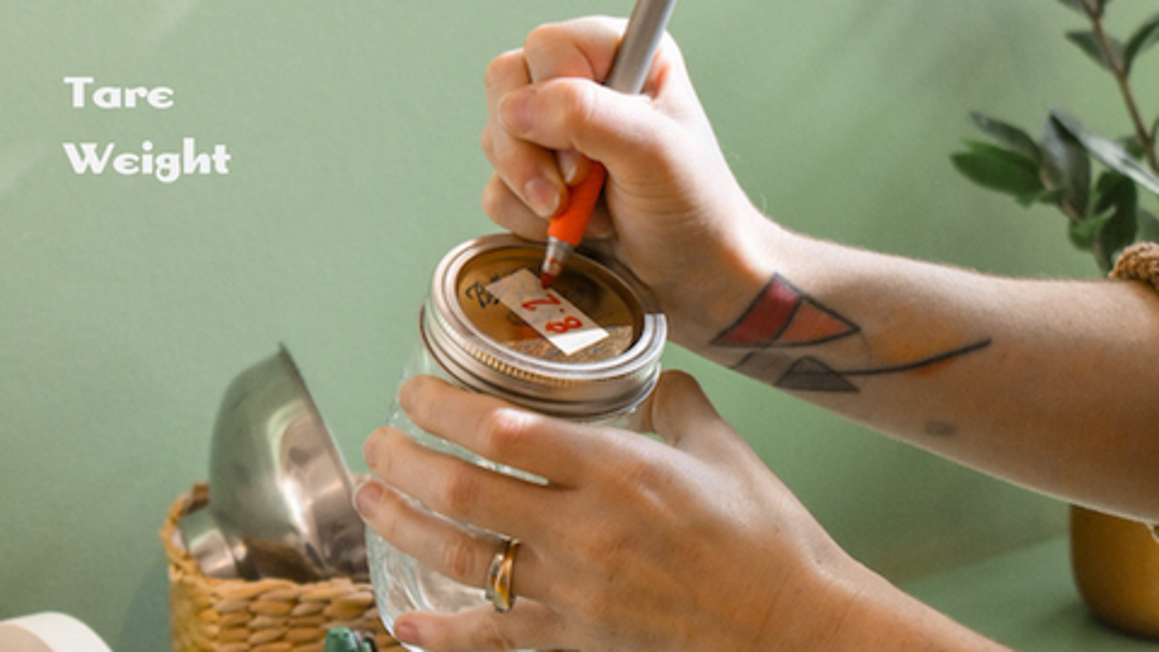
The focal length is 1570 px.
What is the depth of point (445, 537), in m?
0.52
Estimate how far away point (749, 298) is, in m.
0.65
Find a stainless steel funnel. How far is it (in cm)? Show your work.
Pixel: (276, 486)
Edge pixels: (261, 361), (288, 578)
Size in the image = √((288 - 261)² + (578 - 361)²) = 219 px
Physical size ≈ 9.8 cm
Distance = focal length · physical size / size in the image = 1570 · 9.8 / 219 = 70.3 cm
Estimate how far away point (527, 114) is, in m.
0.56
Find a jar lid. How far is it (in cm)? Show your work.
Pixel: (544, 329)
Edge pixels: (431, 295), (657, 365)
Size in the image = √((657 - 431)² + (365 - 295)²) = 237 px
Physical size ≈ 8.0 cm
Distance = focal length · physical size / size in the image = 1570 · 8.0 / 237 = 53.0 cm
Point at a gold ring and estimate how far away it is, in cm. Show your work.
Pixel: (503, 575)
Edge pixels: (498, 609), (508, 539)
Size in the image = √((508 - 498)² + (609 - 539)²) = 71 px
Physical size ≈ 2.3 cm
Distance = focal length · physical size / size in the image = 1570 · 2.3 / 71 = 50.9 cm
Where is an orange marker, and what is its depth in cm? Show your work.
Pixel: (571, 223)
Edge pixels: (544, 288), (600, 165)
Size in the image = √((600 - 544)² + (288 - 165)²) = 135 px
Physical size ≈ 4.9 cm
Distance = focal length · physical size / size in the image = 1570 · 4.9 / 135 = 57.0 cm
